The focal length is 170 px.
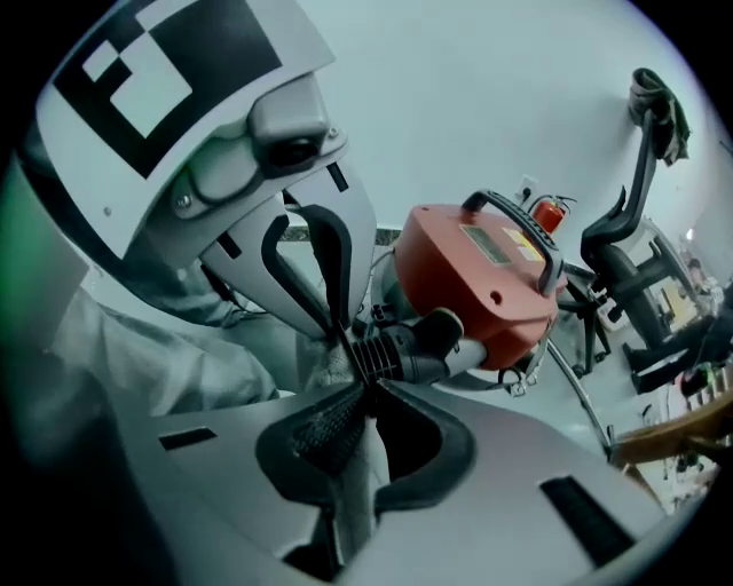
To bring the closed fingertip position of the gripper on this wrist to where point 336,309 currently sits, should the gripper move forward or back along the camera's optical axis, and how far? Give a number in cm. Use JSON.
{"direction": "forward", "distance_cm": 3.4}

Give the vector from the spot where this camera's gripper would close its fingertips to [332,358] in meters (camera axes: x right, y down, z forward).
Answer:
(-0.019, -0.004, 0.018)

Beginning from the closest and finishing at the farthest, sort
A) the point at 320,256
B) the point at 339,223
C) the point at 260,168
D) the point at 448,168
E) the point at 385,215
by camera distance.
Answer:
the point at 260,168, the point at 339,223, the point at 320,256, the point at 448,168, the point at 385,215

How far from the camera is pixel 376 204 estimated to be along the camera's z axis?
0.70m

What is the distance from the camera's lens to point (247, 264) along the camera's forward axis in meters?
0.10

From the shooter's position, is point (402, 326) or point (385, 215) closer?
point (402, 326)

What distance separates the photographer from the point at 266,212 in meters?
0.10

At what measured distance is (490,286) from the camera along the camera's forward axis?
12.9 centimetres

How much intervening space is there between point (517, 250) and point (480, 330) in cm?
13.4

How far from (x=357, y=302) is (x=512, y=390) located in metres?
0.25

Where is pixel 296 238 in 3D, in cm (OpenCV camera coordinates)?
(-34.7, -26.8, 78.7)

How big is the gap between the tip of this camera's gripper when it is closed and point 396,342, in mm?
51

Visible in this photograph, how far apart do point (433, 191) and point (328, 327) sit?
2.405ft

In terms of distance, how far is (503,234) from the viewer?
19.4 cm

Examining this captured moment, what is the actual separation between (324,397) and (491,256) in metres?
0.19

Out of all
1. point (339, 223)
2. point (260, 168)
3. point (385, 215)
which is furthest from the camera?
point (385, 215)

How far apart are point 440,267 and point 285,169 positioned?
5.46 inches

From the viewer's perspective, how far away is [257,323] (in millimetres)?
547

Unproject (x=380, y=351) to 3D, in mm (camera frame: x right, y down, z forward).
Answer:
(12, 50, 145)

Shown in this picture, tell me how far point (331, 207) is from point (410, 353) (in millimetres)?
129

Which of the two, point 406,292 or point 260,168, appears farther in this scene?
point 406,292

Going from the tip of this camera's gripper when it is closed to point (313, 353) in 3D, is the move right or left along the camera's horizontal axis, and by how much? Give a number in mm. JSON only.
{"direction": "left", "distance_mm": 39}

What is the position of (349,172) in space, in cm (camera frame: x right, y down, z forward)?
(-1.2, -8.6, 10.7)

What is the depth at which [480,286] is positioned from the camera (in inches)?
5.02

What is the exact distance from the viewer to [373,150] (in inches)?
20.21

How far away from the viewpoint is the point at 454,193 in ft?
2.06
